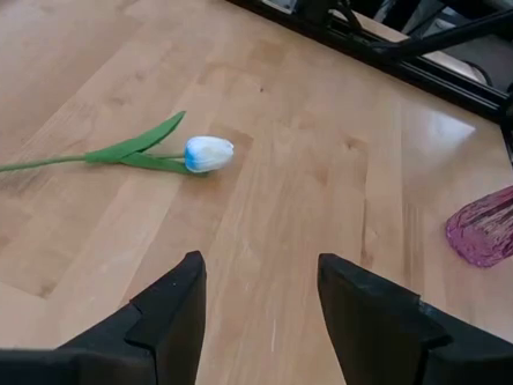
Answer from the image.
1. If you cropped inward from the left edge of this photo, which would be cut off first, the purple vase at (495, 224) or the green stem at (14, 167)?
The green stem.
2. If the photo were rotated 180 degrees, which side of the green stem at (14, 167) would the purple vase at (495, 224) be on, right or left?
Left.
